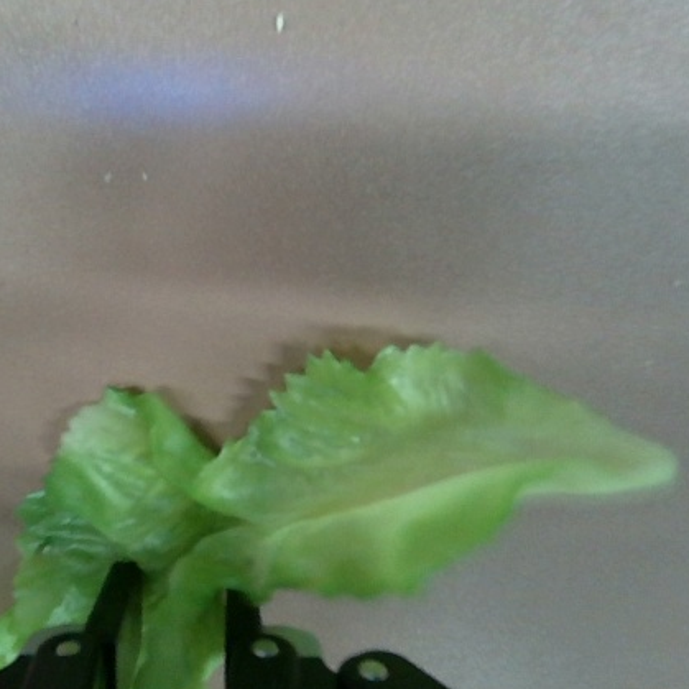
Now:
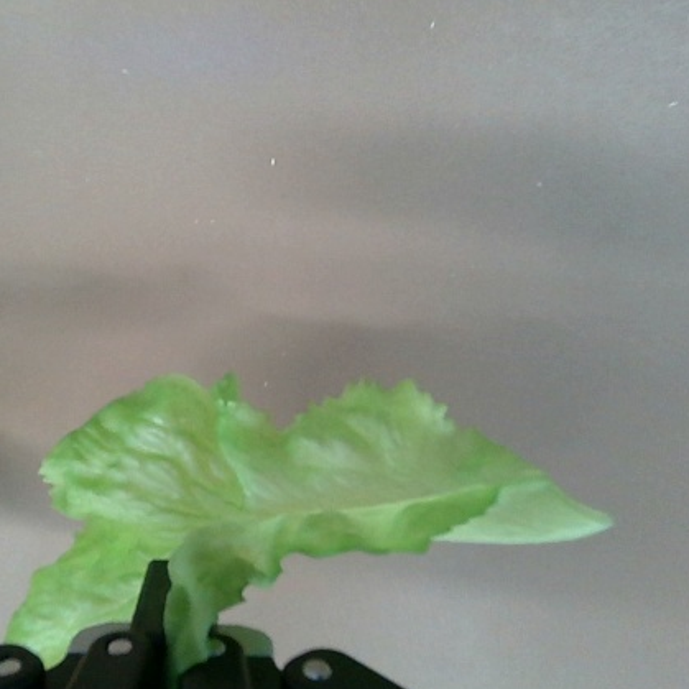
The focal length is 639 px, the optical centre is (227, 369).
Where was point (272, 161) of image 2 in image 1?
[276, 22]
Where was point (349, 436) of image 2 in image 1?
moved
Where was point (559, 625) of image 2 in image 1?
out of view
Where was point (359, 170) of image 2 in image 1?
[481, 39]
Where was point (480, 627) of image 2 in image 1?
out of view
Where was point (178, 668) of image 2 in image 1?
on the gripper
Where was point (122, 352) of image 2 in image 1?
out of view
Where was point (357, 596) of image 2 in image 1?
out of view
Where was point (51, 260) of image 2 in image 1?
out of view
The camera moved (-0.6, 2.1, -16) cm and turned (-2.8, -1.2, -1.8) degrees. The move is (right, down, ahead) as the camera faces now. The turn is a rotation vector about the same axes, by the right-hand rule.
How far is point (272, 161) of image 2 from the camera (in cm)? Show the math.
In image 1: (276, 22)
Lens distortion: small
Corrected for the turn = (276, 22) rotated by (2.8, 1.2, 1.8) degrees = (303, -18)
Parallax in y = -18 - 161 = -179 px
Pixels from centre = -18 - 369 = -387 px
Depth = (focal length · move down - pixels from centre · move ahead) / parallax = (639 · 2.1 - (-387) · (-16)) / (-179) = (1341.9 - 6192) / (-179) = -4850.1 / (-179) = 27.1 cm
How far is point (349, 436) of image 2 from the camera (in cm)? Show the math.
In image 1: it moved, so can't triangulate
Depth ≈ 16.0 cm
